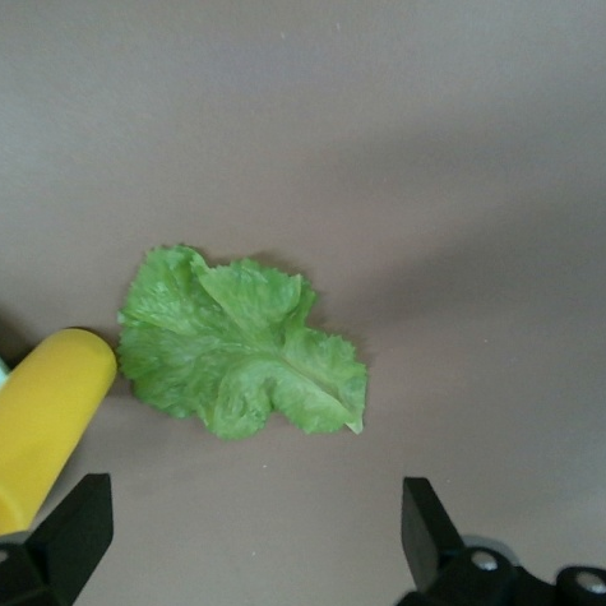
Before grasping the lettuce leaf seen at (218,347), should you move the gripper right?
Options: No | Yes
No
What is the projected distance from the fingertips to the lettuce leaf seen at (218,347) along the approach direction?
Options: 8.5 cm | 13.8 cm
13.8 cm
